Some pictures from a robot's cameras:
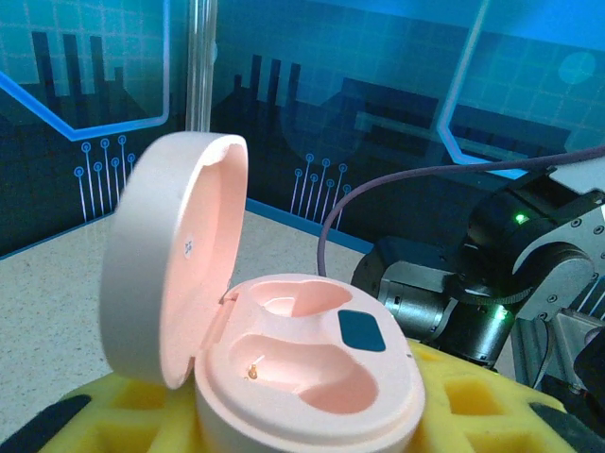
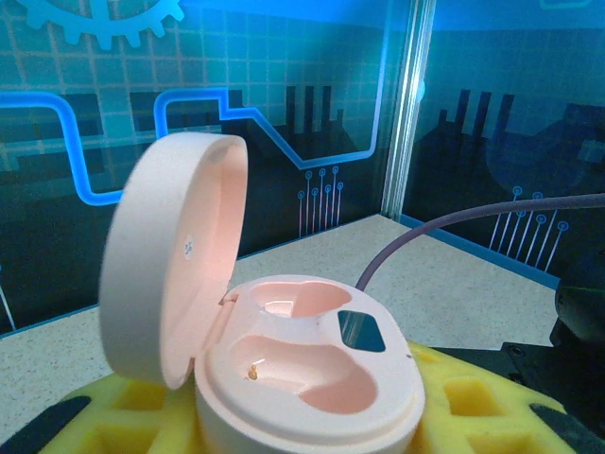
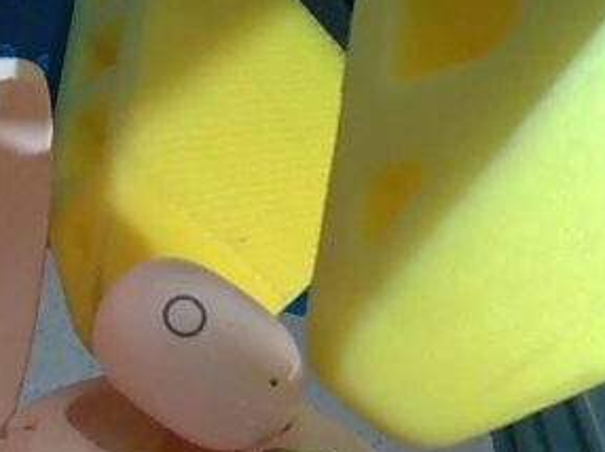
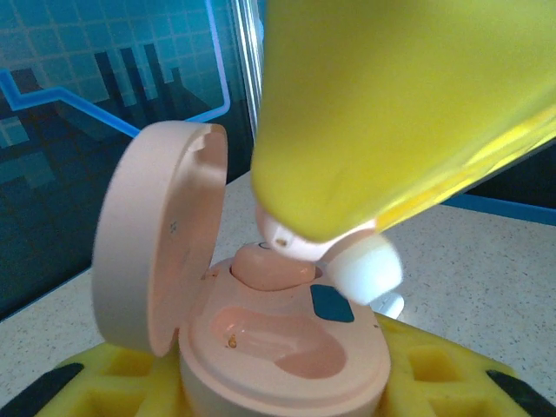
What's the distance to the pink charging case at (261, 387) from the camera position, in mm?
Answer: 48 mm
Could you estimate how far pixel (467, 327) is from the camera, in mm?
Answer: 353 mm
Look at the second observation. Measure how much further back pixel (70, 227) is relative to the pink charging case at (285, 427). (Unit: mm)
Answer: 456 mm
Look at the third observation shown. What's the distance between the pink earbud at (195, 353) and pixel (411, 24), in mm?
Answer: 37 mm
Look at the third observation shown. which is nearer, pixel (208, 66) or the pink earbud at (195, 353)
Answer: The pink earbud at (195, 353)
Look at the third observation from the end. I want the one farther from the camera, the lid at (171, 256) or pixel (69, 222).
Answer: Pixel (69, 222)
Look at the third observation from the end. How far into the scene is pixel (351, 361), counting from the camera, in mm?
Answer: 62 mm
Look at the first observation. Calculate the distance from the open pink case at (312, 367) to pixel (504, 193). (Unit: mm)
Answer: 254 mm
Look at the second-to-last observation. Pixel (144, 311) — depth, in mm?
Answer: 80 mm
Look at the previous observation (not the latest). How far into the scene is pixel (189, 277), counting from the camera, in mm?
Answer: 82 mm
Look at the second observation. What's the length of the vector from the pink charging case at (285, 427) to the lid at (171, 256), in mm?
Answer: 27 mm
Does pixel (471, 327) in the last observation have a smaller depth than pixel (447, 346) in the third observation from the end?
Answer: Yes
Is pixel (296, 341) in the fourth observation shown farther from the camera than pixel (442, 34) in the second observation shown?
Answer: No
